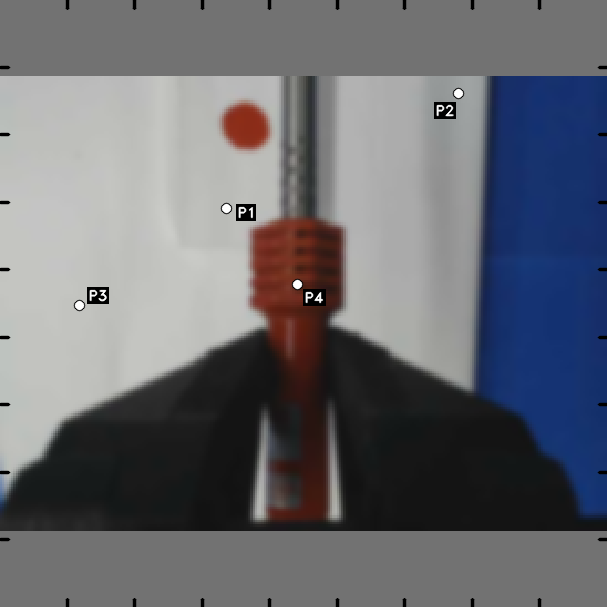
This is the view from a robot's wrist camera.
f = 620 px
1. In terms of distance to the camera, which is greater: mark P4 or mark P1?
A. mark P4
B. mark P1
B
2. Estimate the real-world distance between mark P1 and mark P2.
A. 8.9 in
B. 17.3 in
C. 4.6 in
C
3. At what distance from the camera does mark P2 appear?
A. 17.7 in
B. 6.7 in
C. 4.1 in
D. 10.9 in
D
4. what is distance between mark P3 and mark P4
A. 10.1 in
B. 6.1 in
B
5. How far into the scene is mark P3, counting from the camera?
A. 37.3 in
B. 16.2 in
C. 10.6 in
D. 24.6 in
C
